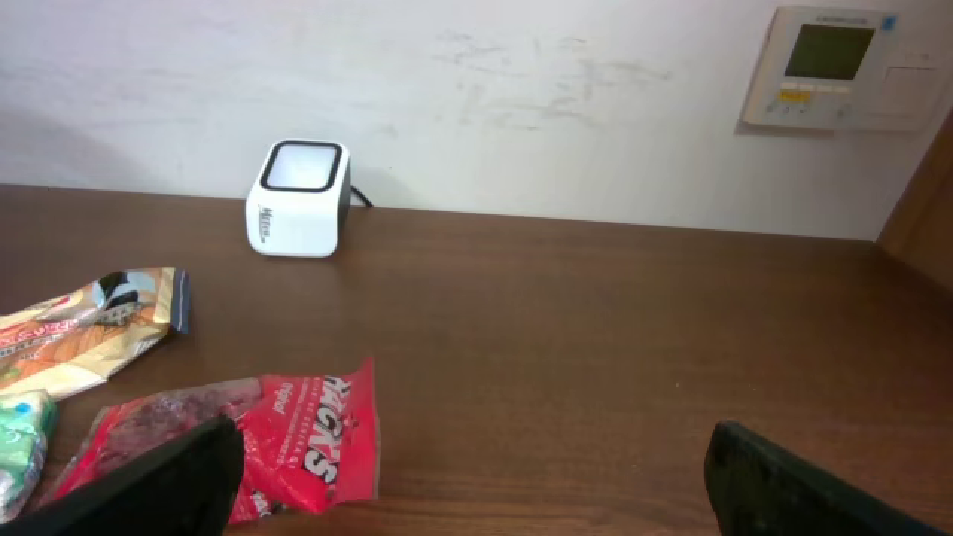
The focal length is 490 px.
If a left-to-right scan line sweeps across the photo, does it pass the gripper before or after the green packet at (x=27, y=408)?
after

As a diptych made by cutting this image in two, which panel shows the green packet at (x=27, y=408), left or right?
left

